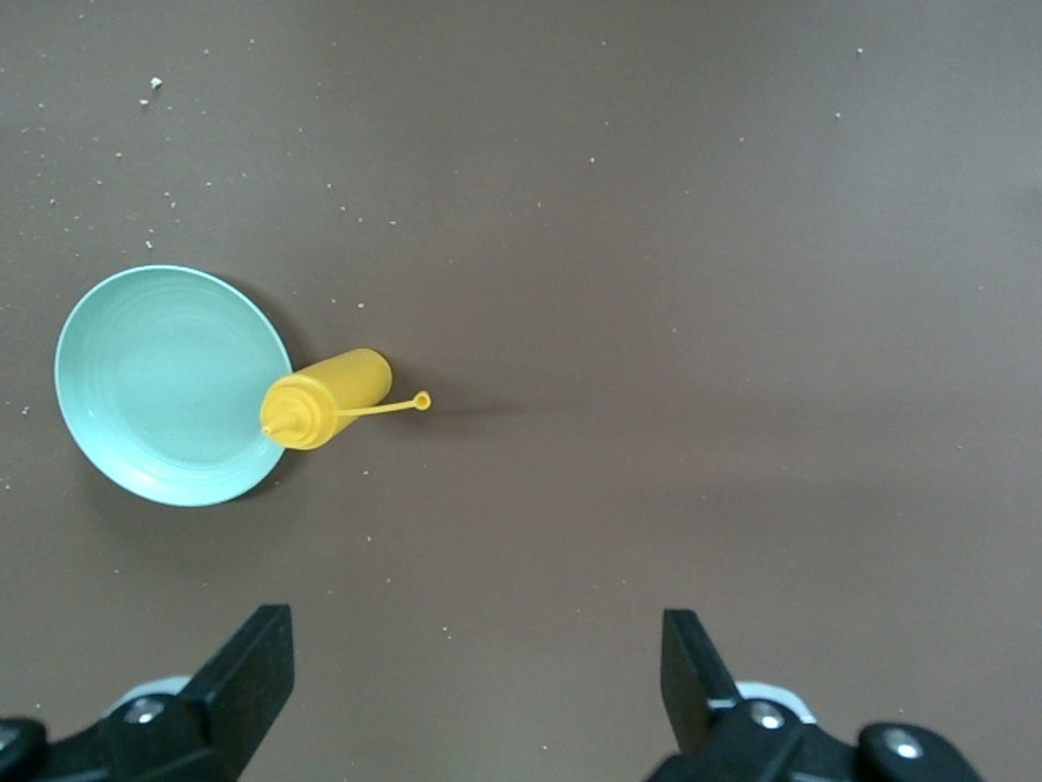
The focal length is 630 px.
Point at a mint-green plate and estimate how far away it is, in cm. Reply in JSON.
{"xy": [168, 359], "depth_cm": 52.1}
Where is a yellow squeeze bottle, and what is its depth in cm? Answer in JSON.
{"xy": [310, 406], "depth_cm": 38.0}
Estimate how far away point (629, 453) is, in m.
0.526
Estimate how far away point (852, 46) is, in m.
0.458
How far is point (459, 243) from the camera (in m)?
0.497
